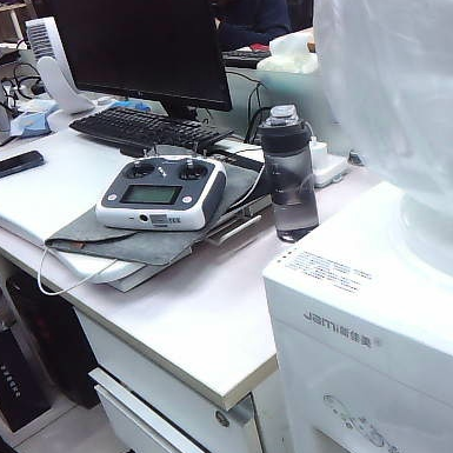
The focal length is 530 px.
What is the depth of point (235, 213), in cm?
85.1
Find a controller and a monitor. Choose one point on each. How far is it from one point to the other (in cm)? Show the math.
Controller: pixel (162, 194), depth ≈ 78.7 cm
Monitor: pixel (144, 39), depth ≈ 105.9 cm
Offset across the image ≈ 35.7 cm
Depth offset = 105.9 − 78.7 = 27.2 cm
Straight-line distance = √(offset across the image² + depth offset²) = √(35.7² + 27.2²) = 44.9 cm
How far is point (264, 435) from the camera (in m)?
0.656
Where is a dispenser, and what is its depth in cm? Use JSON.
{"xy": [438, 339], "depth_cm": 31.8}
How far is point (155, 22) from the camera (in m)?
1.011
